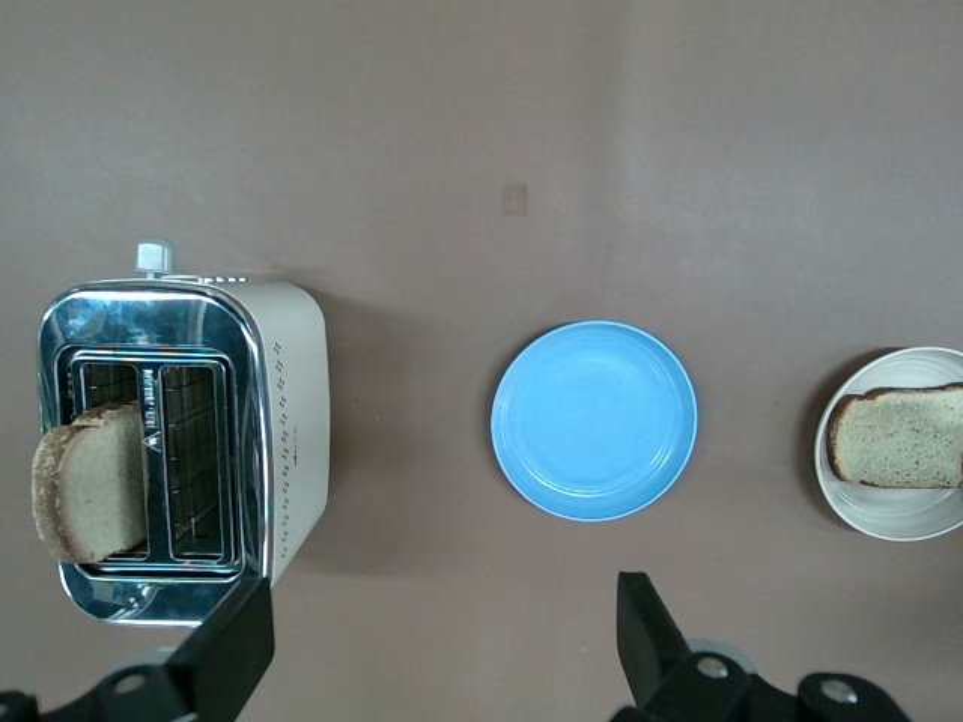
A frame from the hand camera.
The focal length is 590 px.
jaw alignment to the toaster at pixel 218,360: Left 167 millimeters, up 48 millimeters.
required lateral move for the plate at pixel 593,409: Right.
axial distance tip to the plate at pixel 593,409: 410 millimeters.
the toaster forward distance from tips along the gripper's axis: 225 millimeters.
